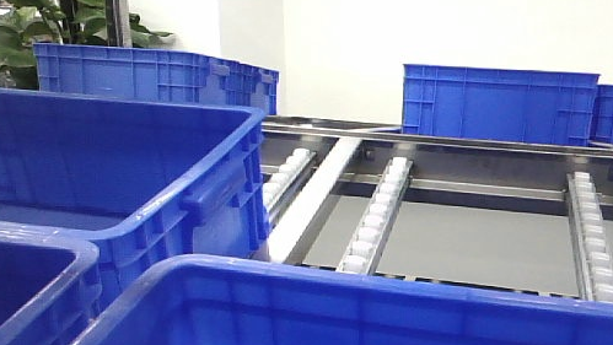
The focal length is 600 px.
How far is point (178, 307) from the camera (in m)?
0.43
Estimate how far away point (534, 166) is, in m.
1.04
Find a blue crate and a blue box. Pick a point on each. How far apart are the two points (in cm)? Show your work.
Blue crate: pixel (500, 104), depth: about 139.2 cm
Blue box: pixel (116, 71), depth: about 150.1 cm
Gap across the image: about 93.2 cm
Depth gap = 150.1 - 139.2 = 10.9 cm
Distance = sqrt(gap across the image^2 + depth gap^2) = sqrt(93.2^2 + 10.9^2) = 93.8 cm
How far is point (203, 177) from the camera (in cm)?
57.0
